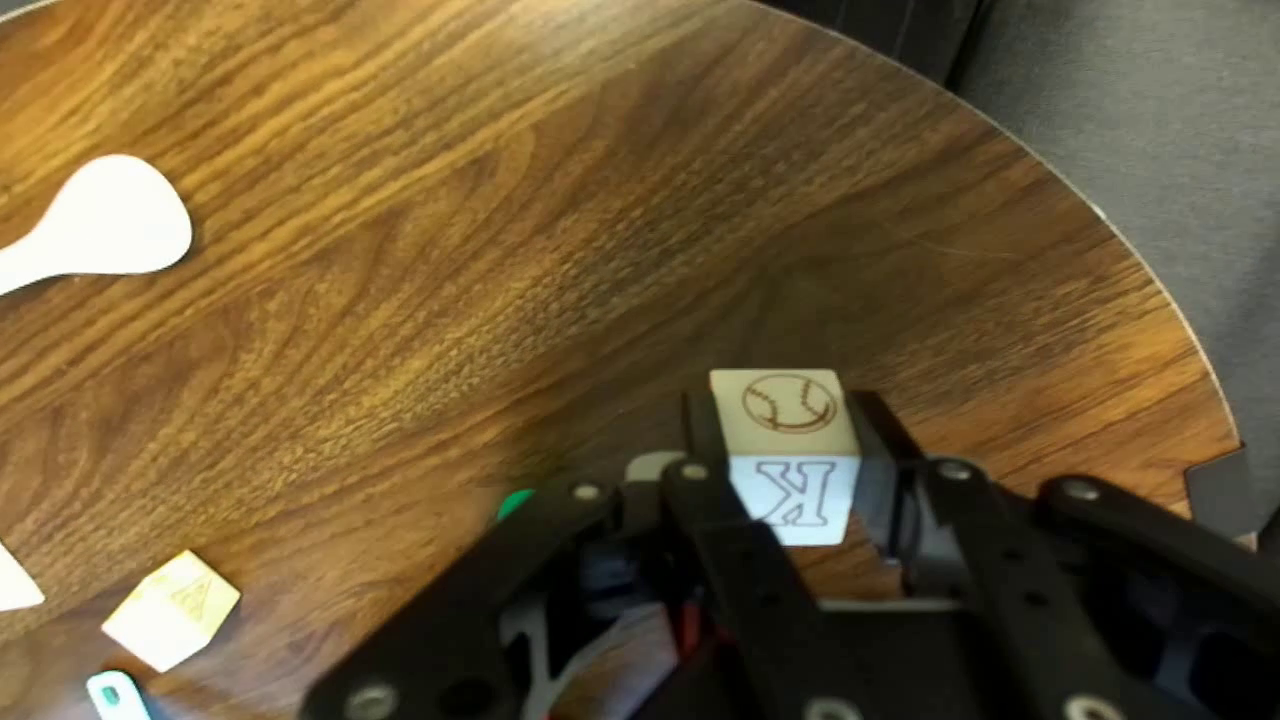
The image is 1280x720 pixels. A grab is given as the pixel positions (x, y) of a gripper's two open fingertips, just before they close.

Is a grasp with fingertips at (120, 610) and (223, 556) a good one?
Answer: Yes

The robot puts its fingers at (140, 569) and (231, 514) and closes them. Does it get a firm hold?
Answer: No

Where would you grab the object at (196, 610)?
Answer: [[103, 549], [257, 641]]

